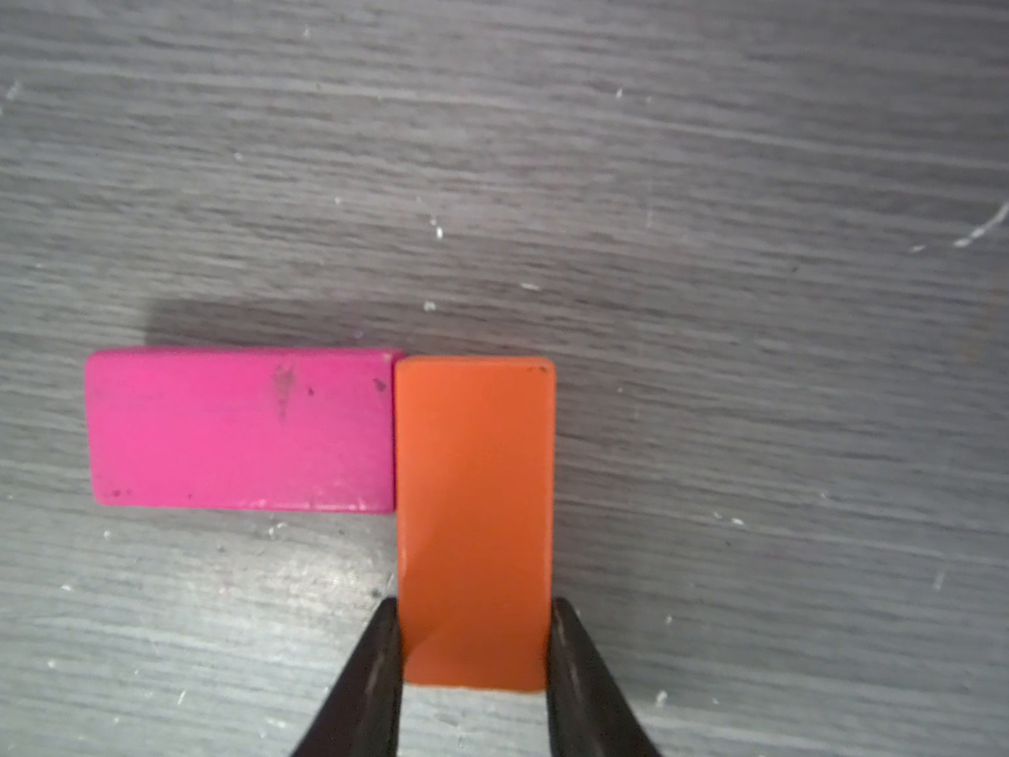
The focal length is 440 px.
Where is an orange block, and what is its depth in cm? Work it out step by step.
Position in the image: (474, 407)
Opposite edges: (398, 524), (552, 524)
Size in the image = 552 - 398 = 154 px
True size ≈ 2.8 cm
Distance from the camera = focal length × true size / size in the image = 440 × 2.8 / 154 = 8.0 cm
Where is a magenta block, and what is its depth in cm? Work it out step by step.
Position in the image: (217, 428)
Opposite edges: (88, 429), (393, 431)
Size in the image = √((393 - 88)² + (431 - 429)²) = 305 px
True size ≈ 5.9 cm
Distance from the camera = focal length × true size / size in the image = 440 × 5.9 / 305 = 8.5 cm
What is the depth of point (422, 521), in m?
0.080
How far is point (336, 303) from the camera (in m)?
0.094
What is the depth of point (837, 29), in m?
0.083
